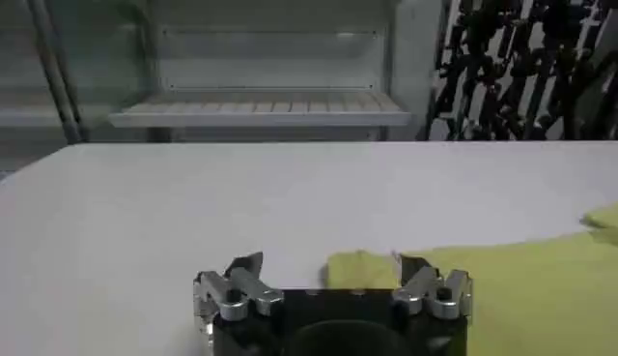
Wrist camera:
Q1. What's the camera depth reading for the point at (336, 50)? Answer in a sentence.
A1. The point at (336, 50) has a depth from the camera of 122.1 cm.

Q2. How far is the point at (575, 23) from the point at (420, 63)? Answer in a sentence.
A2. Measured point to point, the point at (575, 23) and the point at (420, 63) are 56.3 cm apart.

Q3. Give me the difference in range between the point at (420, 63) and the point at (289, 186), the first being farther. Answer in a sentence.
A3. The depth of the point at (420, 63) exceeds that of the point at (289, 186) by 47.6 cm.

